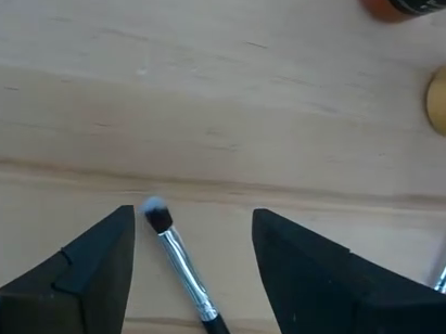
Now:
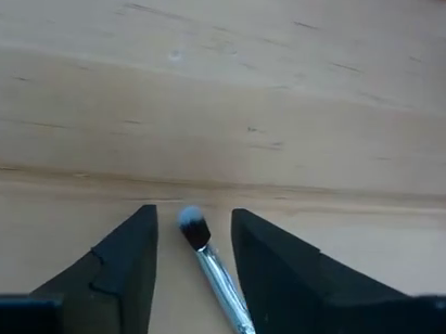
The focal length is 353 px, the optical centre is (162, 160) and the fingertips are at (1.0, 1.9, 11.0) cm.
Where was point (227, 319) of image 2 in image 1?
[188, 297]
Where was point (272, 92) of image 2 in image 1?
[230, 102]
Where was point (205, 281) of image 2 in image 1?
[168, 262]
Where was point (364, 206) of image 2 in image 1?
[313, 201]
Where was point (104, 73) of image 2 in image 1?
[82, 85]
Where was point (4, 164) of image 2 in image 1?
[1, 158]
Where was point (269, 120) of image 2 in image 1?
[227, 126]
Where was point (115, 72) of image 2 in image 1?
[92, 84]
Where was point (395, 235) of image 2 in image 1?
[345, 229]
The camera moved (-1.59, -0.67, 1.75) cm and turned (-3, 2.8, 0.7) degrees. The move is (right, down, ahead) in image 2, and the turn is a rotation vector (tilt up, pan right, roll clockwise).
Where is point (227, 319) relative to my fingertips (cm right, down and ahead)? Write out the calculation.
Match in image 1: (188, 297)
Lens distortion: small
Without the rotation = (188, 297) rotated by (3, -2.8, -0.7) degrees = (172, 276)
Parallax in x = 172 - 227 = -55 px
Pixels from centre = 172 - 162 = 10 px
Depth = (focal length * move right - pixels from centre * move ahead) / parallax = (353 * (-1.59) - 10 * 1.75) / (-55) = (-561.27 - 17.5) / (-55) = -578.77 / (-55) = 10.5 cm
Right of the camera = (x - centre x) * depth / focal length = (227 - 162) * 10.5 / 353 = 1.9 cm
Down from the camera = (y - centre y) * depth / focal length = (319 - 160) * 10.5 / 353 = 4.7 cm
From the fingertips = (right, down, depth) - fingertips = (1.9, 4.7, 10.5) - (1.0, 1.9, 11.0) = (0.9, 2.8, -0.5) cm
Is that point where the fingertips would close? no
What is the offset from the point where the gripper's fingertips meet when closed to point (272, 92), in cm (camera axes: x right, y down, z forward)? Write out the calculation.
Match in image 1: (230, 102)
Lens distortion: small
Without the rotation = (230, 102) rotated by (3, -2.8, -0.7) degrees = (212, 83)
Parallax in x = 212 - 272 = -60 px
Pixels from centre = 212 - 162 = 50 px
Depth = (focal length * move right - pixels from centre * move ahead) / parallax = (353 * (-1.59) - 50 * 1.75) / (-60) = (-561.27 - 87.5) / (-60) = -648.77 / (-60) = 10.8 cm
Right of the camera = (x - centre x) * depth / focal length = (272 - 162) * 10.8 / 353 = 3.4 cm
Down from the camera = (y - centre y) * depth / focal length = (92 - 160) * 10.8 / 353 = -2.1 cm
From the fingertips = (right, down, depth) - fingertips = (3.4, -2.1, 10.8) - (1.0, 1.9, 11.0) = (2.4, -4.0, -0.2) cm
Is that point where the fingertips would close? no
